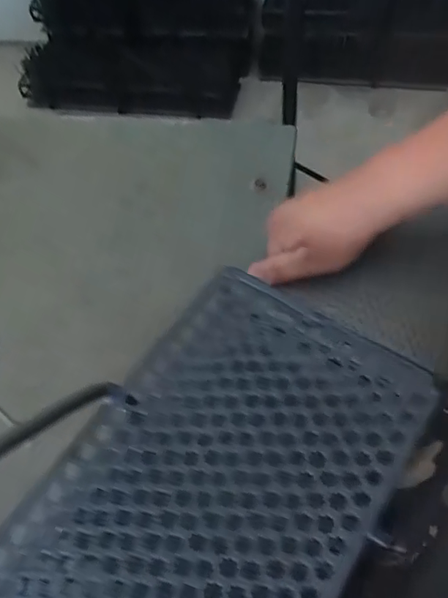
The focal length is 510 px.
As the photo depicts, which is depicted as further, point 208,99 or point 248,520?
point 208,99

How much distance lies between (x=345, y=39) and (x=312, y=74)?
0.365 feet

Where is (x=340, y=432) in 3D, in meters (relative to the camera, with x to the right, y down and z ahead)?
(0.059, 0.069, 0.260)

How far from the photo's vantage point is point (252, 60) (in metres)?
1.29

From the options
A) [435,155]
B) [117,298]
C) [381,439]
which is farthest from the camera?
[117,298]

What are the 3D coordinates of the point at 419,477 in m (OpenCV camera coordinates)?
(0.104, 0.095, 0.272)

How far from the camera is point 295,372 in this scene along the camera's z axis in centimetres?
28.0

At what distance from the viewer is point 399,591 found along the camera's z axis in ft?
0.79

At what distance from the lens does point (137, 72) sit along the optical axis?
3.994 ft

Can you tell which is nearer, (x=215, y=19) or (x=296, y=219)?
(x=296, y=219)

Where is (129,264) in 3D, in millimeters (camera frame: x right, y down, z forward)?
(-82, -30, 437)

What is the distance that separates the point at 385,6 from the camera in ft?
3.83

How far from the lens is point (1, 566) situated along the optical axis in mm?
235

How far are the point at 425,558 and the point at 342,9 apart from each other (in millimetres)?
1253

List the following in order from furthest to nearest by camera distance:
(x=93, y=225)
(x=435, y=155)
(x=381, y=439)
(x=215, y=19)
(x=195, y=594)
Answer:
(x=215, y=19) → (x=93, y=225) → (x=435, y=155) → (x=381, y=439) → (x=195, y=594)

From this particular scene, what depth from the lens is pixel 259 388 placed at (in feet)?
0.90

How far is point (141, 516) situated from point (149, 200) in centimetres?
30.0

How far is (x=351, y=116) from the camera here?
4.346 ft

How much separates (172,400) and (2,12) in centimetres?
142.7

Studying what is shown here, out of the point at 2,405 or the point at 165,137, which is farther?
the point at 165,137

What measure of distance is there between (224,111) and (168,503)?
1211mm

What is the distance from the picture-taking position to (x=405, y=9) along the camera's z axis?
1163mm

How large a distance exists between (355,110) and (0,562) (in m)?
1.32
